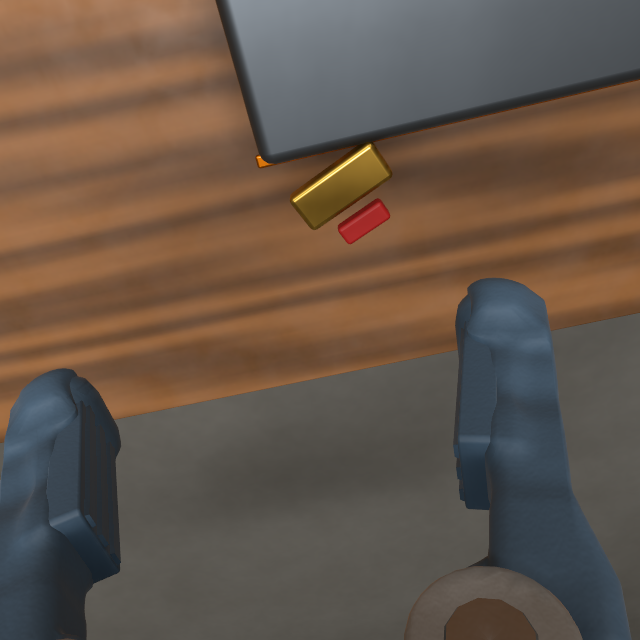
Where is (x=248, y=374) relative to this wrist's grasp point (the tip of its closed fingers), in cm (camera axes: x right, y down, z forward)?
(-5.0, 3.5, 35.1)

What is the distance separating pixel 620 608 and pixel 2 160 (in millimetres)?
412

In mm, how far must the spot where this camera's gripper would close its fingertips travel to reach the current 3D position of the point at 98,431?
38

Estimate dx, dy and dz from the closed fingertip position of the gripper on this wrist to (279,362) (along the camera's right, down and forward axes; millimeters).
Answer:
(-24, 25, 346)

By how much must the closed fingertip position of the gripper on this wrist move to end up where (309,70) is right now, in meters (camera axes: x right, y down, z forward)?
(0.004, -0.119, 0.134)

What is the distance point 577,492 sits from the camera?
6.053 ft

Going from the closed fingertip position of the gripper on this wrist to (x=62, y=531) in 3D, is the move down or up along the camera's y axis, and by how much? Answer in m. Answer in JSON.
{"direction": "down", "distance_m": 0.023}

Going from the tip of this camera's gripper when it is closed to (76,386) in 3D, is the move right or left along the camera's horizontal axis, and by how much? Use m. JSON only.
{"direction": "left", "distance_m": 0.039}

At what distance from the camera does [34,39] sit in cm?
33.8

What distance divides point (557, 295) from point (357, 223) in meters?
0.23

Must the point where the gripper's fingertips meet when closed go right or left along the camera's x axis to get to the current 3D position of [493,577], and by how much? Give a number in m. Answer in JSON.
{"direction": "right", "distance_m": 0.028}

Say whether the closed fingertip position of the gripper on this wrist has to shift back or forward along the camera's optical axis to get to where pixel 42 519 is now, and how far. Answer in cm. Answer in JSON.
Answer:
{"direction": "back", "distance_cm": 3.4}

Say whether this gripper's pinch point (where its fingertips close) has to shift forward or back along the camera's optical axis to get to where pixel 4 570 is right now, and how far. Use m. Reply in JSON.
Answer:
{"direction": "back", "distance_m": 0.039}

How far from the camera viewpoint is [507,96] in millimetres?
267

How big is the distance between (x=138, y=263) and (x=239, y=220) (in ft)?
0.26

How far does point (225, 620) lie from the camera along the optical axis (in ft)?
6.97

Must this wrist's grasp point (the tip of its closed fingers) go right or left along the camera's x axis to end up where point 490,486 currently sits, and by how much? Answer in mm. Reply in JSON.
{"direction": "right", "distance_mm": 33}

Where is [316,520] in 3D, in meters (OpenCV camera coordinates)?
(-0.011, 0.637, 1.857)

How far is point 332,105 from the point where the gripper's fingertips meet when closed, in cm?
17.9

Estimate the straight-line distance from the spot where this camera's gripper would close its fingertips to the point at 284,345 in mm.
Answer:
339
